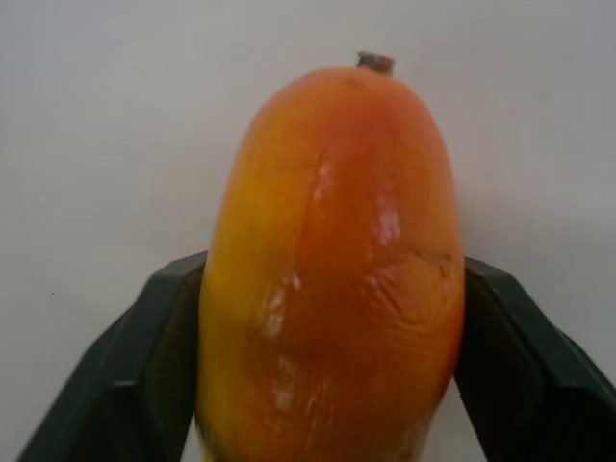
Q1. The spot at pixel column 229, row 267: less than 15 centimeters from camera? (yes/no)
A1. yes

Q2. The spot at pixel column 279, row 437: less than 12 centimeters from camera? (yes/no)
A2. yes

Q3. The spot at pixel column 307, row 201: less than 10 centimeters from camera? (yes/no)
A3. yes

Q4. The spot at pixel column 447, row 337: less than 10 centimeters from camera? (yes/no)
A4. yes

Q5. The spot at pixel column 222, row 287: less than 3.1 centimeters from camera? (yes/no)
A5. no

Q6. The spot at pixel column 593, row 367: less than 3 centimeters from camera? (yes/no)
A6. no

